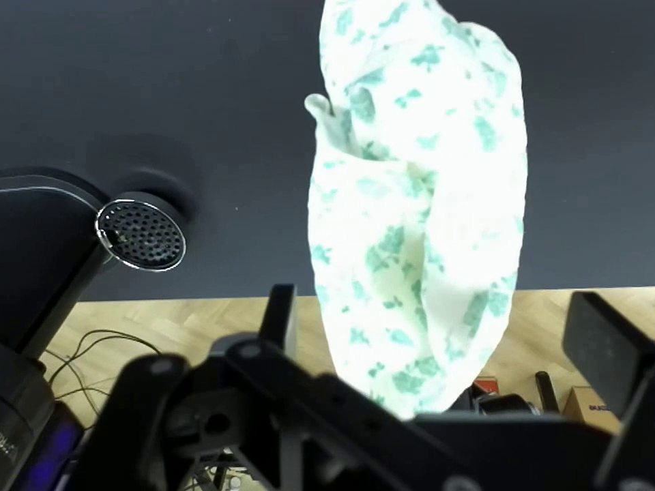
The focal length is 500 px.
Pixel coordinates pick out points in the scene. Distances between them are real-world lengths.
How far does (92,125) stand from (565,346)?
17.67 inches

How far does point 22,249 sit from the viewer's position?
482mm

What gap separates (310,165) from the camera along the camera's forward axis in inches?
18.66

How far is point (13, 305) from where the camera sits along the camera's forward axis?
0.436 m

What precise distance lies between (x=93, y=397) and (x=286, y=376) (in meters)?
2.391

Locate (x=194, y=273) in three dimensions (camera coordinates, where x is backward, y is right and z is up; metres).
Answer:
(-0.580, -0.153, -0.033)

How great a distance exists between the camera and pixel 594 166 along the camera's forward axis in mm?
448

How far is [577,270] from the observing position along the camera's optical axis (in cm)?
52.6

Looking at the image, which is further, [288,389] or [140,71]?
[140,71]

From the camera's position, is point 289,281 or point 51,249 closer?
point 51,249

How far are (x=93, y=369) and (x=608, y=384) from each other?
7.326 feet

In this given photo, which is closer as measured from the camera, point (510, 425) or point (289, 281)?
point (510, 425)

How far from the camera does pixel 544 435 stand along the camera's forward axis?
9.1cm

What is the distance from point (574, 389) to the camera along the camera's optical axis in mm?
1833

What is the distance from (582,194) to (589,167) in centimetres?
3.0

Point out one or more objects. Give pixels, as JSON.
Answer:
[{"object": "towel", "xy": [418, 204]}]

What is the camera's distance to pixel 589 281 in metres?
0.534

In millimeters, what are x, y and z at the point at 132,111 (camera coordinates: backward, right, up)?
(-454, -175, 120)
